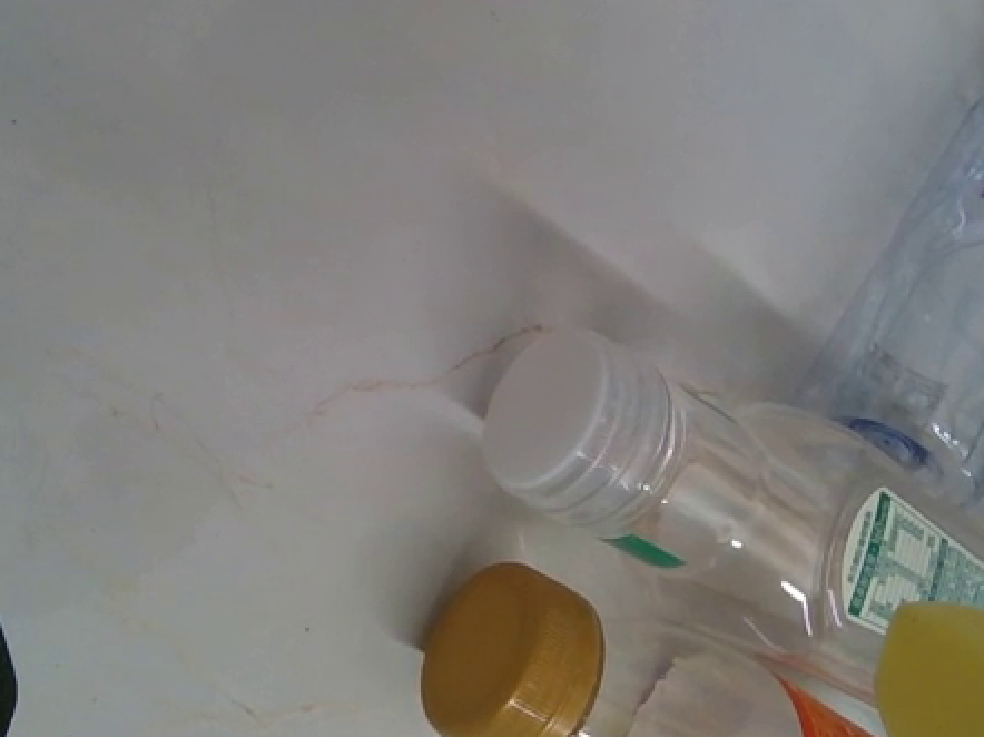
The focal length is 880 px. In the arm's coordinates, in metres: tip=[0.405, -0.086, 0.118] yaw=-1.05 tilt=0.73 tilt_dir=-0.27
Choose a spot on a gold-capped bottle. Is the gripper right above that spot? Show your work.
Gold-capped bottle: pixel (515, 669)
Where the gripper would land: (181, 517)
Offset right in the picture: about 0.055 m
Offset up in the picture: about -0.030 m
Picture right, in the arm's axes = (cos(yaw), sin(yaw)) = (cos(-1.05), sin(-1.05)) = (0.498, -0.867)
Picture up, in the arm's axes = (-sin(yaw), cos(yaw)) = (0.867, 0.498)
Move = offset right * picture right + offset up * picture up = 0.055 * (0.498, -0.867) + (-0.030) * (0.867, 0.498) = (0.001, -0.063) m
New position = tip + move = (0.405, -0.086) + (0.001, -0.063) = (0.406, -0.149) m
Length of the move = sqrt(0.001^2 + (-0.063)^2) = 0.063 m
Lined up (within 0.02 m)? 0.063 >= 0.02, so no
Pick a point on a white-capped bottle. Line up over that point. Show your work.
White-capped bottle: pixel (586, 426)
Where the gripper would land: (181, 517)
Offset right in the picture: about 0.068 m
Offset up in the picture: about 0.016 m
Picture right, in the arm's axes = (cos(yaw), sin(yaw)) = (cos(-1.05), sin(-1.05)) = (0.498, -0.867)
Picture up, in the arm's axes = (-sin(yaw), cos(yaw)) = (0.867, 0.498)
Move = offset right * picture right + offset up * picture up = 0.068 * (0.498, -0.867) + 0.016 * (0.867, 0.498) = (0.048, -0.051) m
New position = tip + move = (0.405, -0.086) + (0.048, -0.051) = (0.453, -0.137) m
Length of the move = sqrt(0.048^2 + (-0.051)^2) = 0.070 m
Lined up before moving (within 0.02 m)? 0.070 >= 0.02, so no
